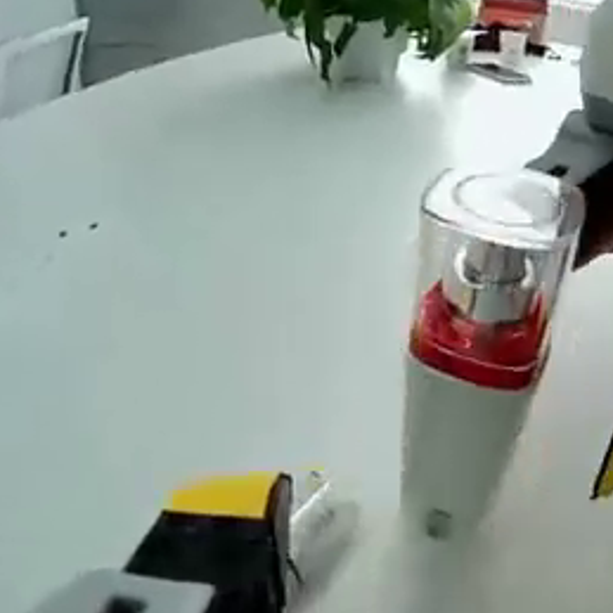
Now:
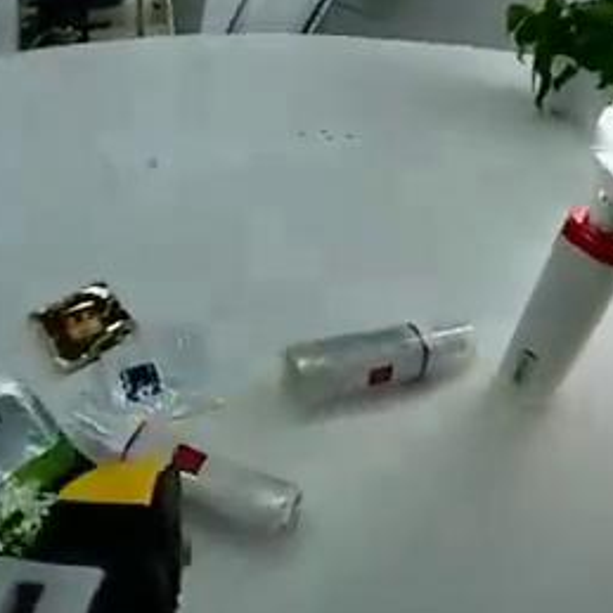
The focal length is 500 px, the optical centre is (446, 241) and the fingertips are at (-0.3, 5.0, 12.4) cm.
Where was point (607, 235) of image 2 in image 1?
[491, 332]
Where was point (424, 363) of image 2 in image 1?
[295, 568]
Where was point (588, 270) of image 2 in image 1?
[480, 403]
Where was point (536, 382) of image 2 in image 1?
[458, 530]
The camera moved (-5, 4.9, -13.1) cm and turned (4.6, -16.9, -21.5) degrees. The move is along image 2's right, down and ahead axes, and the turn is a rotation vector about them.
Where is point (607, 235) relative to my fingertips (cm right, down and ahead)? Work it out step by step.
Match in image 1: (491, 332)
Lens distortion: small
Corrected for the turn = (491, 332) rotated by (-4.6, 16.9, 21.5) degrees = (598, 421)
Parallax in y = 421 - 235 = 186 px
Pixels from centre = 421 - 241 = 180 px
Depth = (focal length × move down - pixels from centre × move ahead) / parallax = (500 × 4.9 - 180 × (-13.1)) / 186 = (2450 - (-2358)) / 186 = 4808 / 186 = 25.8 cm
Right of the camera ≈ 8.6 cm
Down from the camera ≈ -0.3 cm
Offset = (right, down, depth) - fingertips = (8.6, -0.3, 25.8) - (-0.3, 5.0, 12.4) = (8.9, -5.3, 13.4) cm
Is that point where the fingertips would close? no
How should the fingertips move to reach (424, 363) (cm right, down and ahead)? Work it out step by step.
Match in image 1: (295, 568)
Lens distortion: too large to triangulate
Estimated depth ≈ 30.3 cm
Right of the camera = (x - centre x) × depth / focal length = (424 - 446) × 30.3 / 500 = -1.3 cm
Down from the camera = (y - centre y) × depth / focal length = (363 - 241) × 30.3 / 500 = 7.4 cm
Offset = (right, down, depth) - fingertips = (-1.3, 7.4, 30.3) - (-0.3, 5.0, 12.4) = (-1.0, 2.4, 17.9) cm
Is that point where the fingertips would close? no
